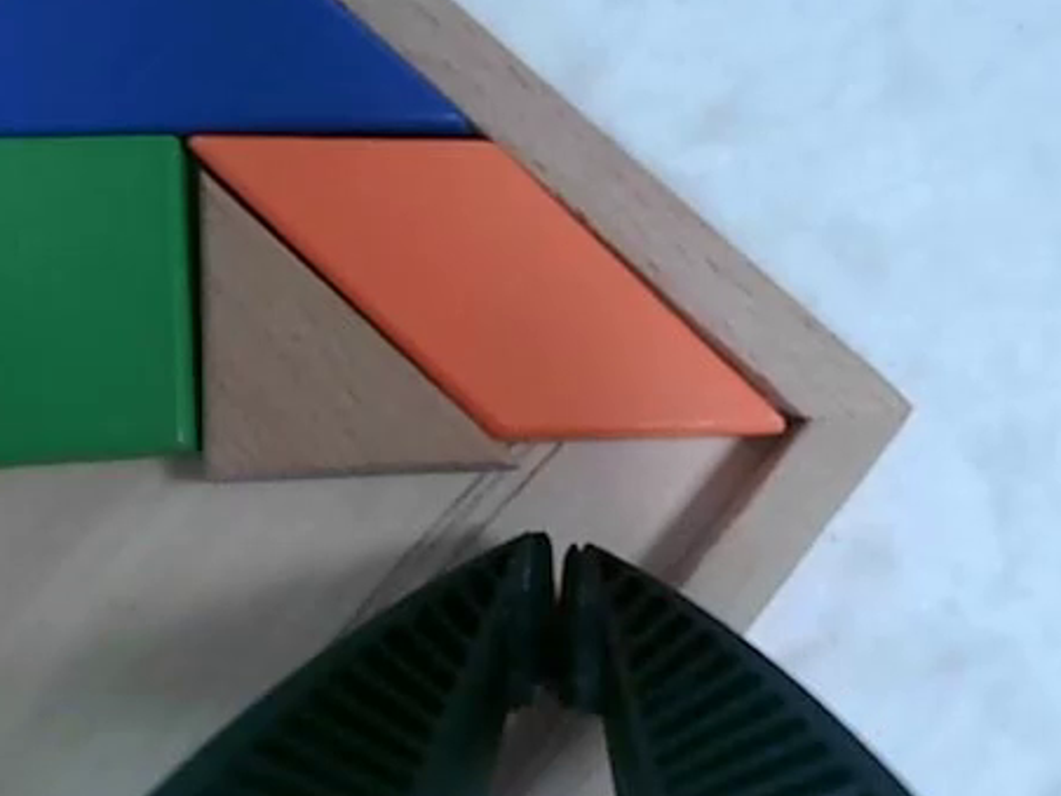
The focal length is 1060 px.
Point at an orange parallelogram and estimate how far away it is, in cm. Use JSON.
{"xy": [496, 292], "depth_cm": 11.8}
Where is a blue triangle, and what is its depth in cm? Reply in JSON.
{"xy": [146, 19], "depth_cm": 11.4}
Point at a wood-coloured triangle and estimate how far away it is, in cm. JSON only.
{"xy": [306, 383], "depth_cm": 11.5}
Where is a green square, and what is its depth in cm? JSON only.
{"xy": [8, 301], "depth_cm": 10.9}
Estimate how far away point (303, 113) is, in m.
0.116
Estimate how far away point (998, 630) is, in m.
0.131
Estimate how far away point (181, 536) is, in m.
0.116
